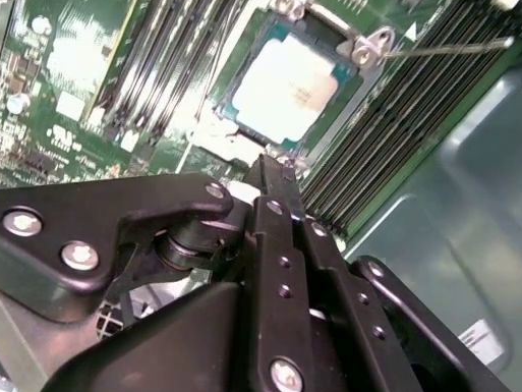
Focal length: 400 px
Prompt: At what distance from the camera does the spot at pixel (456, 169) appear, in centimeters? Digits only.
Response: 21.4

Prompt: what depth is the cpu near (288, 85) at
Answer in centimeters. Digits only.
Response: 20.4

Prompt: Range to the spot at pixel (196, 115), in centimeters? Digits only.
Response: 21.7

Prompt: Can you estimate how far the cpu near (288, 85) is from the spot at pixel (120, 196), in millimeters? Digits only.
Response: 135

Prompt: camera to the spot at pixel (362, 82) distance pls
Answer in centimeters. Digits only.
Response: 21.1

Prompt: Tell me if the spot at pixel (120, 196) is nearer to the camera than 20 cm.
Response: Yes

